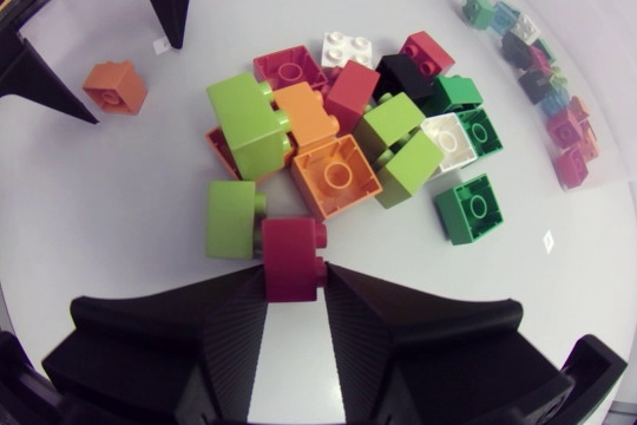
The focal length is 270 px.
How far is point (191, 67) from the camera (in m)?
0.15
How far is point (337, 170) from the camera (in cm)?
12.6
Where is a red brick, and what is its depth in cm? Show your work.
Location: (293, 250)
Edges: (293, 217), (293, 301)
Span in the image = 301 - 217 = 84 px
Actual span ≈ 3.1 cm
Distance = focal length * actual span / span in the image = 270 * 3.1 / 84 = 10.0 cm
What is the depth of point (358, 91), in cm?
12.3
